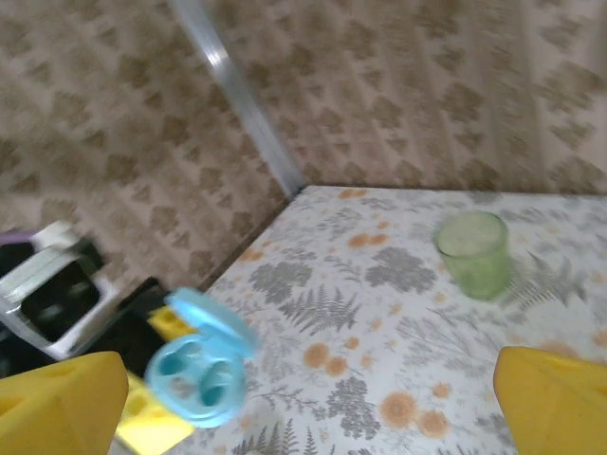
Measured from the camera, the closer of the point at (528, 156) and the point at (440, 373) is the point at (440, 373).
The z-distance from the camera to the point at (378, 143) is 74.0 cm.
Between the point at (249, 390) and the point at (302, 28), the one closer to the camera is the point at (249, 390).
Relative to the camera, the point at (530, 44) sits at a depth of 45.8 cm.
